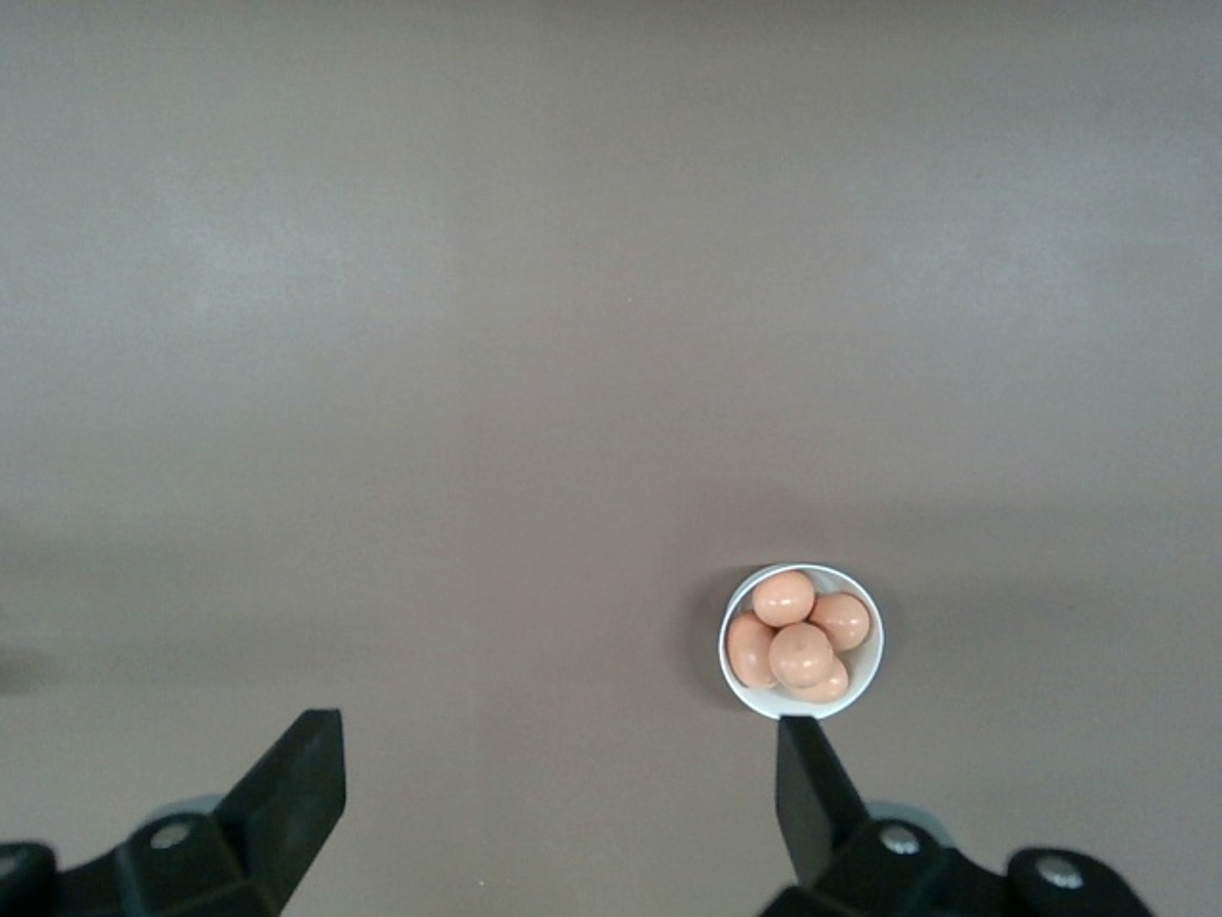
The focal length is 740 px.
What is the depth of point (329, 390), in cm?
53.8
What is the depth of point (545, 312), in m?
0.53
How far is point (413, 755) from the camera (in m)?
0.58
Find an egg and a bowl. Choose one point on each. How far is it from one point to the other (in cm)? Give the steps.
Egg: pixel (783, 600), depth ≈ 51.4 cm
Bowl: pixel (867, 663), depth ≈ 52.9 cm
Difference in the image plane ≈ 8.1 cm
Depth difference = 52.9 − 51.4 = 1.5 cm
Distance = √(difference in the image plane² + depth difference²) = √(8.1² + 1.5²) = 8.2 cm
